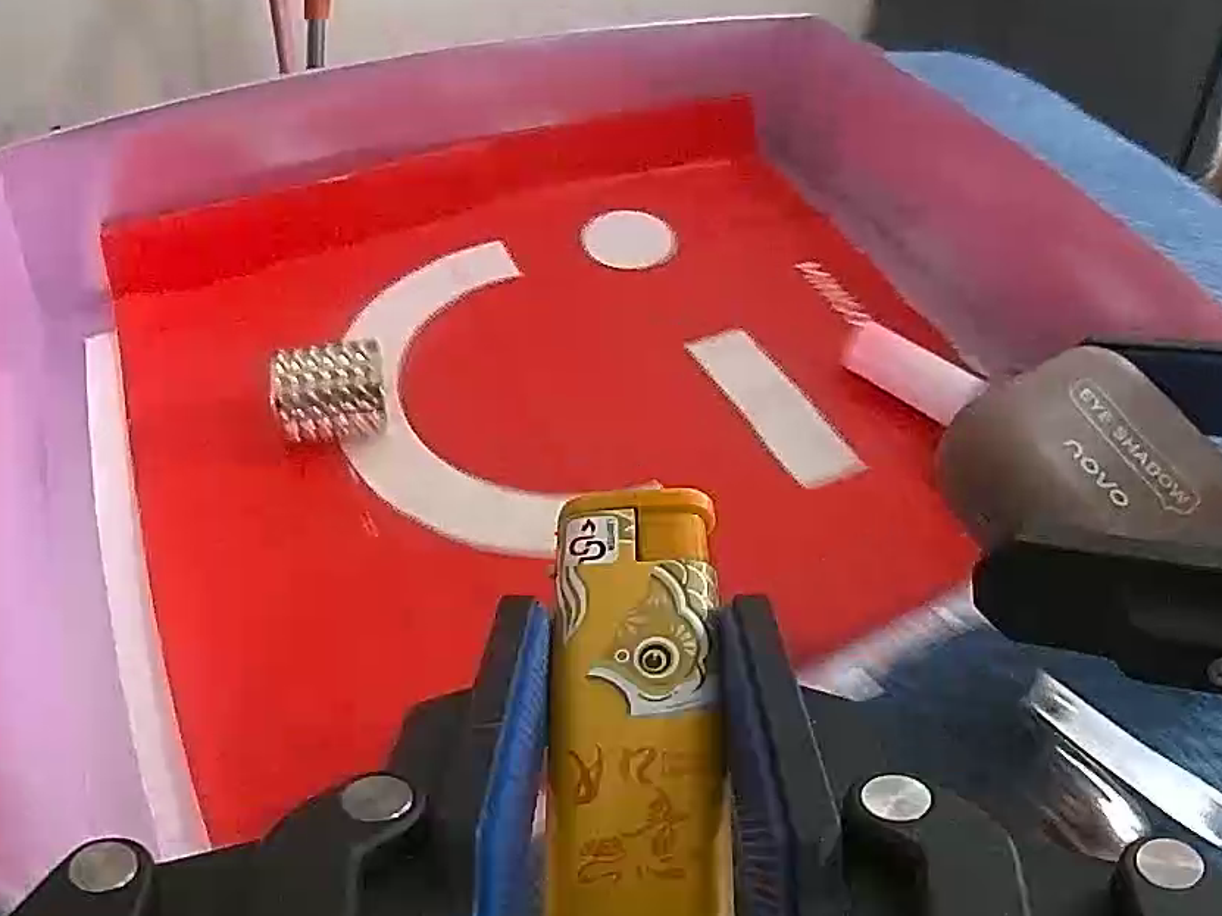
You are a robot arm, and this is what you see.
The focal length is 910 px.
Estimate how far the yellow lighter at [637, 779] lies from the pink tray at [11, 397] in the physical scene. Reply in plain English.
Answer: They're about 20.4 centimetres apart.
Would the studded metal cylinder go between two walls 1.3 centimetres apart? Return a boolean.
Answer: false
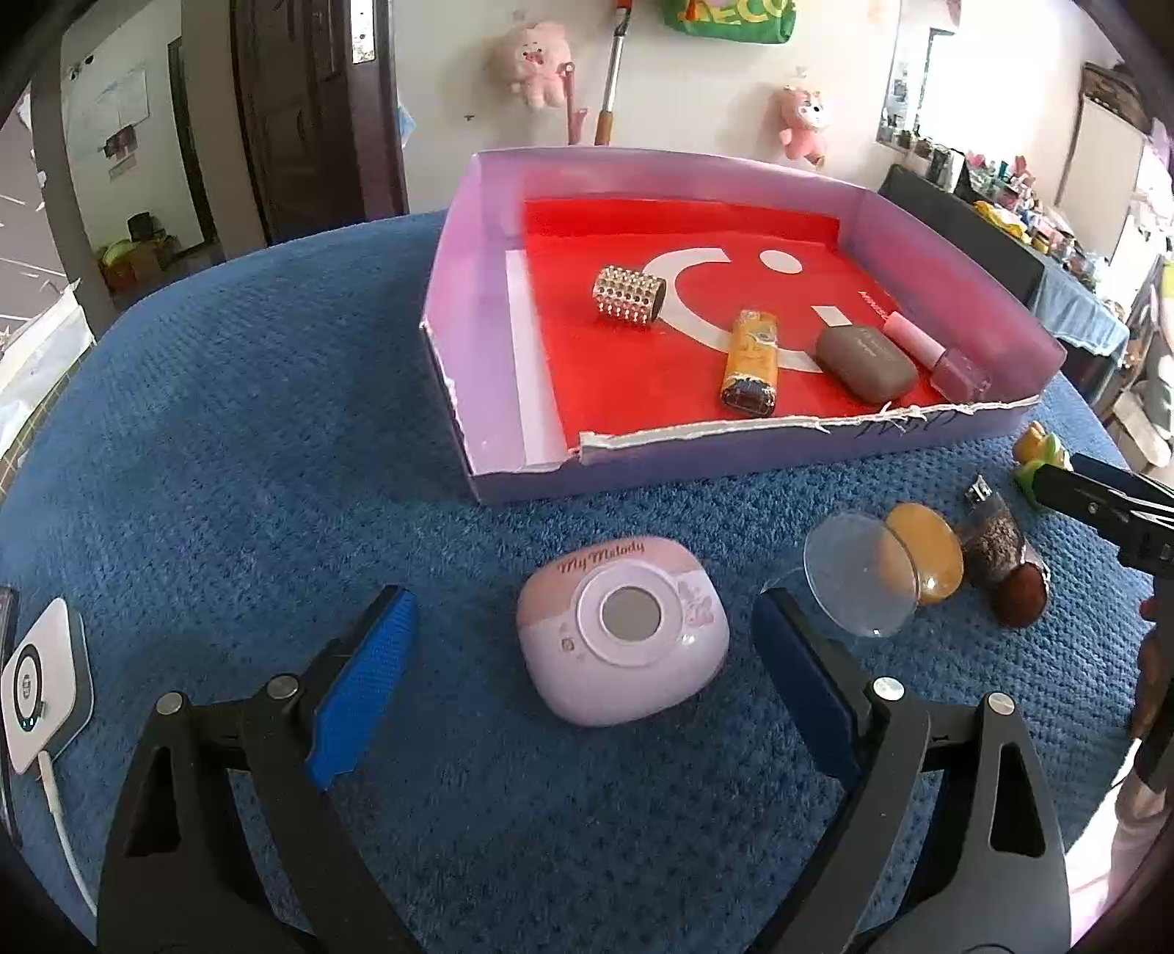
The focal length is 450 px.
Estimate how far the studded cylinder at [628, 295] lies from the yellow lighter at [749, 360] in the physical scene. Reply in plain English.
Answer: They're about 6.4 centimetres apart.
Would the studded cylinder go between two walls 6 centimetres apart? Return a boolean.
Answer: true
